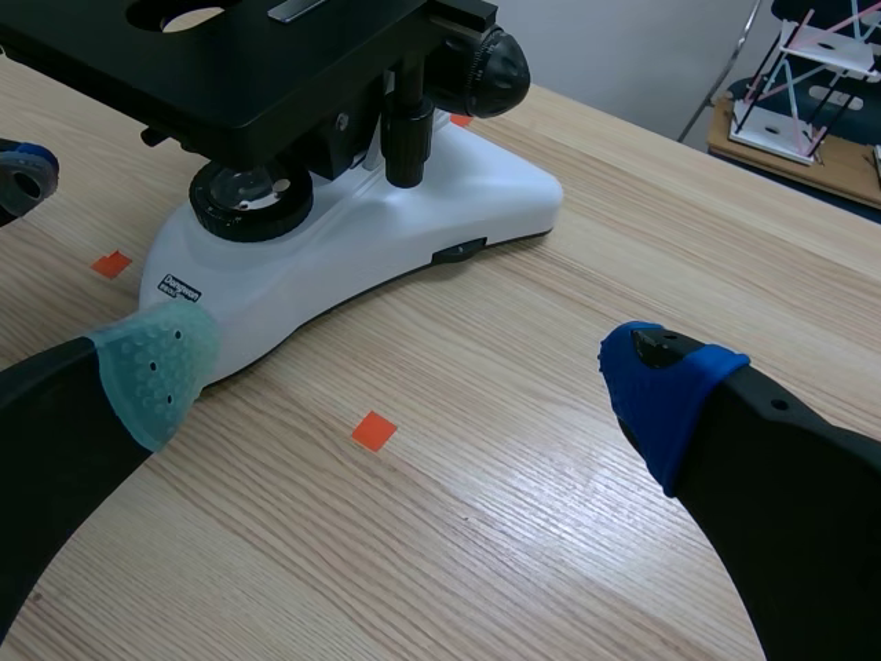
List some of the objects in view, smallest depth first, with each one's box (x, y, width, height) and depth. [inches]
1. orange tape square: [352, 412, 44, 40]; 12.1 in
2. orange tape square: [91, 251, 41, 29]; 14.1 in

